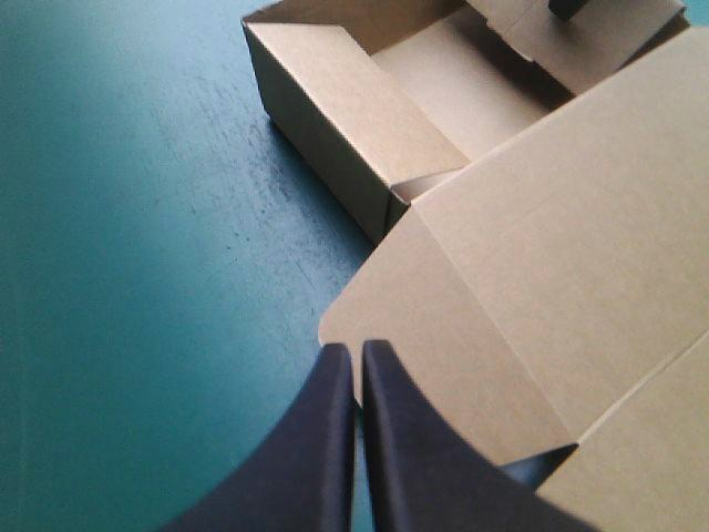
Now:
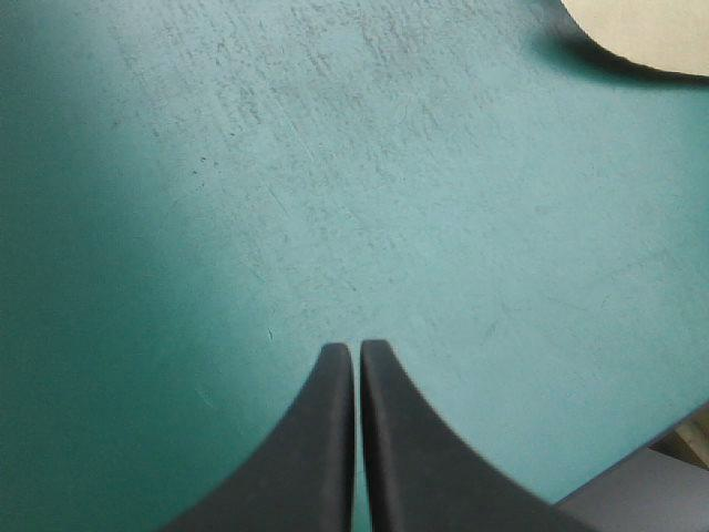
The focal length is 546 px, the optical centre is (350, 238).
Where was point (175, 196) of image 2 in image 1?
[211, 270]
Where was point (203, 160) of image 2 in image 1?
[236, 236]
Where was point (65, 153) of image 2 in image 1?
[111, 229]
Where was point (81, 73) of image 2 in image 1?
[126, 153]
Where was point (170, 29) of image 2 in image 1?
[206, 111]
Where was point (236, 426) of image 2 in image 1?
hidden
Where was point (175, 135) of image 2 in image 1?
[211, 212]
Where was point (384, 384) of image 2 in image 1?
on the gripper
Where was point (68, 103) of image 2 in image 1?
[114, 181]
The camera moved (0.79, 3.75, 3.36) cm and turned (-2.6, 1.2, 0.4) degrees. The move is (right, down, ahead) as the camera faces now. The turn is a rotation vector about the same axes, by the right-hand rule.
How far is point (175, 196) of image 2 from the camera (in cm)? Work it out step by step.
Same point in image 1: (211, 270)
Lens distortion: small
Corrected for the turn = (211, 270) rotated by (2.6, -1.2, -0.4) degrees = (199, 246)
Parallax in y = 246 - 196 = 50 px
Pixels from centre = 246 - 238 = 8 px
Depth = (focal length × move down - pixels from centre × move ahead) / parallax = (546 × 3.75 - 8 × 3.36) / 50 = (2047.5 - 26.88) / 50 = 2020.62 / 50 = 40.4 cm
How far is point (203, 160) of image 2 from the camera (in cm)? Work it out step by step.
Same point in image 1: (236, 236)
Lens distortion: small
Corrected for the turn = (236, 236) rotated by (2.6, -1.2, -0.4) degrees = (224, 212)
Parallax in y = 212 - 160 = 52 px
Pixels from centre = 212 - 238 = -26 px
Depth = (focal length × move down - pixels from centre × move ahead) / parallax = (546 × 3.75 - (-26) × 3.36) / 52 = (2047.5 - (-87.36)) / 52 = 2134.86 / 52 = 41.1 cm
